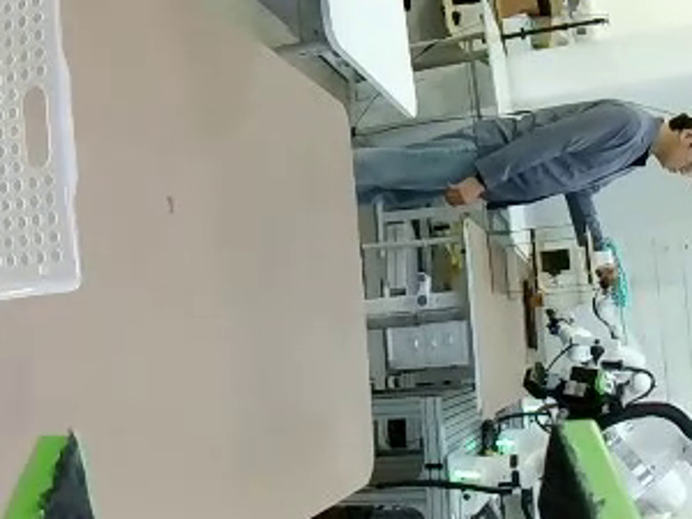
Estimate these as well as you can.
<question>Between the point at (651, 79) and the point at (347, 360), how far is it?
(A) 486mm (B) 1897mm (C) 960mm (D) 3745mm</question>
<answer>(D) 3745mm</answer>
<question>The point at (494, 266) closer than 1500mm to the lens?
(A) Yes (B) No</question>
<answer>(B) No</answer>
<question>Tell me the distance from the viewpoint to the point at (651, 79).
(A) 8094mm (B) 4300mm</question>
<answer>(B) 4300mm</answer>
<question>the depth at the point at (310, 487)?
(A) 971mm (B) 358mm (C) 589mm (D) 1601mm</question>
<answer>(A) 971mm</answer>
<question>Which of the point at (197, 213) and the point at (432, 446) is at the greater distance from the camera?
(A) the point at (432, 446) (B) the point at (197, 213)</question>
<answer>(A) the point at (432, 446)</answer>
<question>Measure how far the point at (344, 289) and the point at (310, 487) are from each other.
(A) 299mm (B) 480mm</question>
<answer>(A) 299mm</answer>
